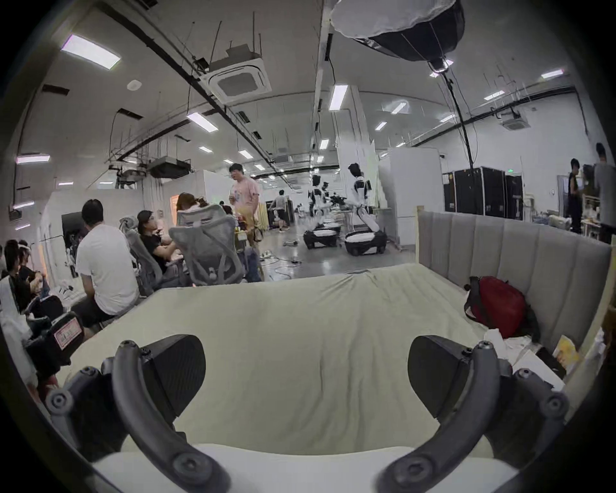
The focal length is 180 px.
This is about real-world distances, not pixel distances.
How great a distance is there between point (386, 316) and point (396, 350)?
183mm

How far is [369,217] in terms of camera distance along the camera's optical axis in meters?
2.935

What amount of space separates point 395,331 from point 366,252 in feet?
8.146

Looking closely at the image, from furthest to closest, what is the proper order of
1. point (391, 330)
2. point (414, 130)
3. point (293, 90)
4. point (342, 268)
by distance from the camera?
point (414, 130) → point (293, 90) → point (342, 268) → point (391, 330)

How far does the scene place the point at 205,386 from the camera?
0.371 metres

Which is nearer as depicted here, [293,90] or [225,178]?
[293,90]

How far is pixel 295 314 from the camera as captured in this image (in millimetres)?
742

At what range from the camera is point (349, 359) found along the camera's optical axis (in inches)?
18.23

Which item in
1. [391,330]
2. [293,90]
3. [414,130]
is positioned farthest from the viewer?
[414,130]

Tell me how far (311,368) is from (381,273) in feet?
2.435

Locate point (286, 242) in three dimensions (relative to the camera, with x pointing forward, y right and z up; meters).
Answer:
(4.714, -0.547, 0.114)

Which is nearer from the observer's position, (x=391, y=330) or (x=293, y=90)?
(x=391, y=330)

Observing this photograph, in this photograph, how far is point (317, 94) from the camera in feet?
12.881

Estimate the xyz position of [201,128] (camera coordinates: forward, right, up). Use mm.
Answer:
(5281, -4093, 4551)

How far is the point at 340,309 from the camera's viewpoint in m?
0.739

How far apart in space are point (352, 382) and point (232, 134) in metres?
8.087

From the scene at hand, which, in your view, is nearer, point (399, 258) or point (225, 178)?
point (399, 258)

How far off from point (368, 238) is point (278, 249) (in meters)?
2.156

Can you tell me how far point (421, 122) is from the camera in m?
5.642

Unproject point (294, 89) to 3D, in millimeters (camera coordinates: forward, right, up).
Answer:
(4515, -458, 5137)

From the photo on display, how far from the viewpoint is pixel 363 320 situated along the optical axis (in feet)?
2.097

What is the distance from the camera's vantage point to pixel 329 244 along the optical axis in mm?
3798

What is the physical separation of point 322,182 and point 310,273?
2.313 m
